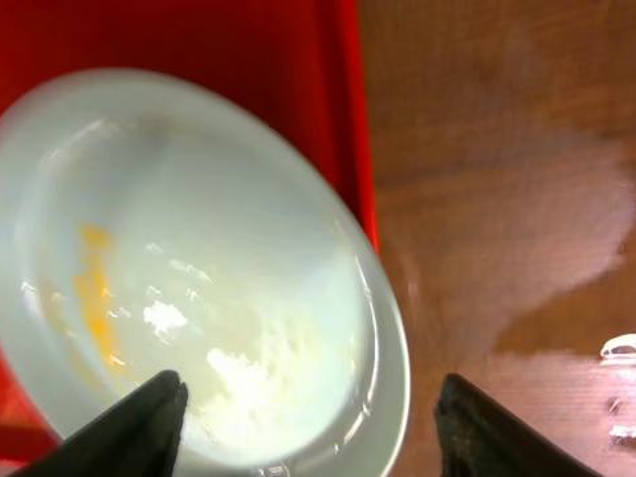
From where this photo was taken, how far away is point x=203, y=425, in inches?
Approximately 7.5 in.
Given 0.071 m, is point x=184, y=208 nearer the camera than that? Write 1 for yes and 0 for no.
0
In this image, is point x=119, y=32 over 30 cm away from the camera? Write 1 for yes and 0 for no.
0
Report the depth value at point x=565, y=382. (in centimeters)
Around 15.7 cm.
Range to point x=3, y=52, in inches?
6.6 in from the camera.
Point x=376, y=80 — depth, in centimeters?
Close to 14.0 cm.
